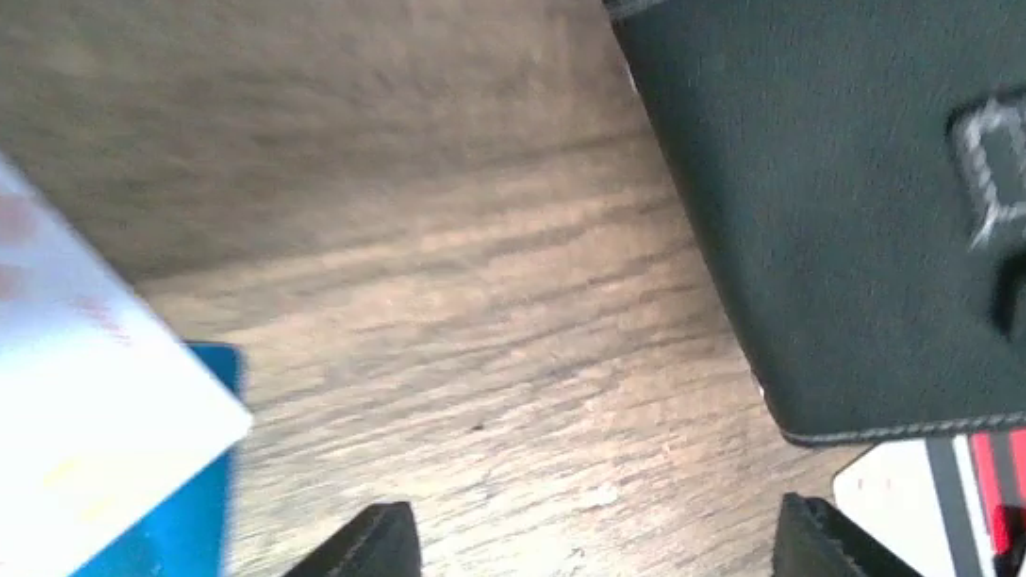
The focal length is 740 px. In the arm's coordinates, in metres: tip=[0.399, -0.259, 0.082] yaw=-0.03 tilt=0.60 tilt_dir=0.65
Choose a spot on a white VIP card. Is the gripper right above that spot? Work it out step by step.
White VIP card: at (102, 410)
Spot straight below the gripper: (446, 419)
Error right in the picture ≈ -0.060 m
Error up in the picture ≈ 0.010 m
Picture right, in the arm's axes = (cos(yaw), sin(yaw)) = (cos(-0.03), sin(-0.03)) = (1.000, -0.030)
Picture up, in the arm's axes = (-sin(yaw), cos(yaw)) = (0.030, 1.000)
Move = error right * picture right + error up * picture up = -0.060 * (1.000, -0.030) + 0.010 * (0.030, 1.000) = (-0.060, 0.012) m
Goal = tip + move = (0.399, -0.259) + (-0.060, 0.012) = (0.339, -0.247) m
Distance to move = sqrt((-0.060)^2 + 0.012^2) = 0.061 m
Lined up (within 0.02 m)? 0.061 >= 0.02, so no
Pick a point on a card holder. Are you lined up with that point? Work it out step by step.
Card holder: at (891, 83)
Spot straight below the gripper: (446, 419)
Error right in the picture ≈ 0.056 m
Error up in the picture ≈ 0.064 m
Picture right, in the arm's axes = (cos(yaw), sin(yaw)) = (cos(-0.03), sin(-0.03)) = (1.000, -0.030)
Picture up, in the arm's axes = (-sin(yaw), cos(yaw)) = (0.030, 1.000)
Move = error right * picture right + error up * picture up = 0.056 * (1.000, -0.030) + 0.064 * (0.030, 1.000) = (0.058, 0.062) m
Goal = tip + move = (0.399, -0.259) + (0.058, 0.062) = (0.457, -0.197) m
Distance to move = sqrt(0.058^2 + 0.062^2) = 0.085 m
Lined up (within 0.02 m)? 0.085 >= 0.02, so no
